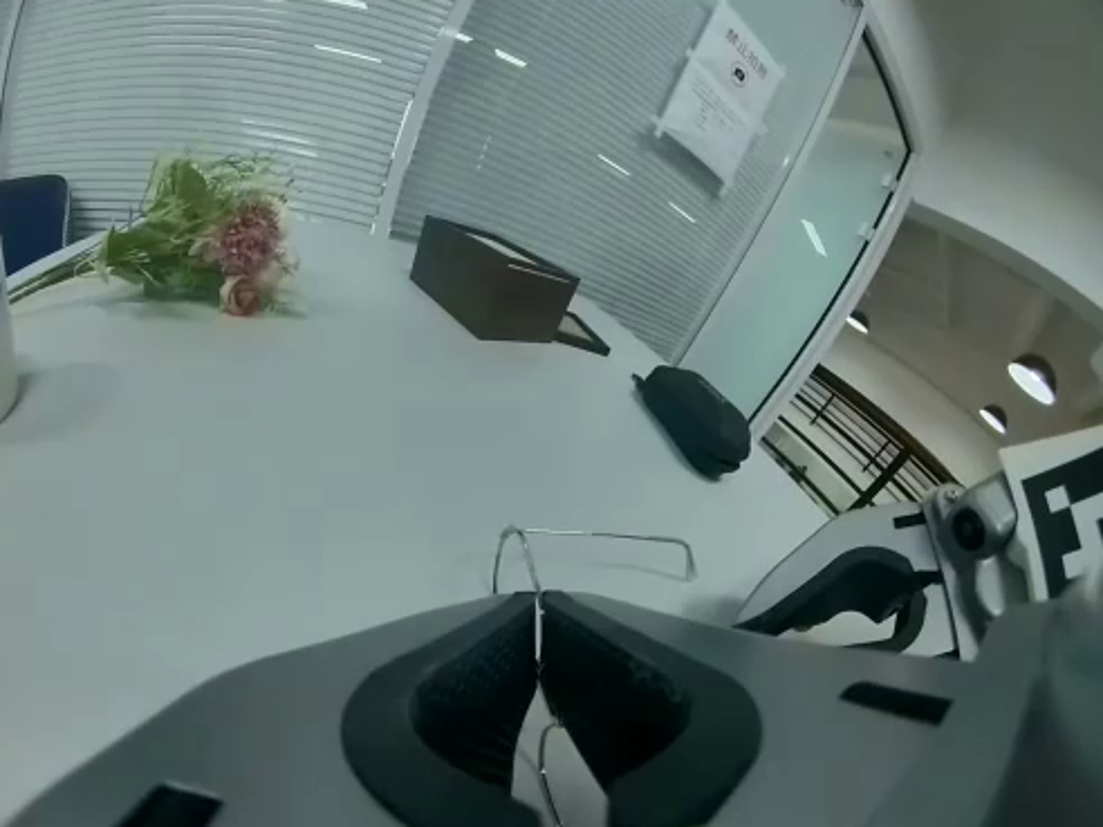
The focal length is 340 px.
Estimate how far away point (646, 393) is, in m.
0.404
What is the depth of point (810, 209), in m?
1.074
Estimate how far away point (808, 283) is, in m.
1.355
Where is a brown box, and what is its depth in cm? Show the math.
Location: (489, 283)
Endpoints: (498, 338), (527, 251)
Span in the image = sqrt((527 - 498)**2 + (338 - 251)**2) = 92 px
Actual span ~ 10.1 cm
Distance = focal length * actual span / span in the image = 340 * 10.1 / 92 = 37.3 cm
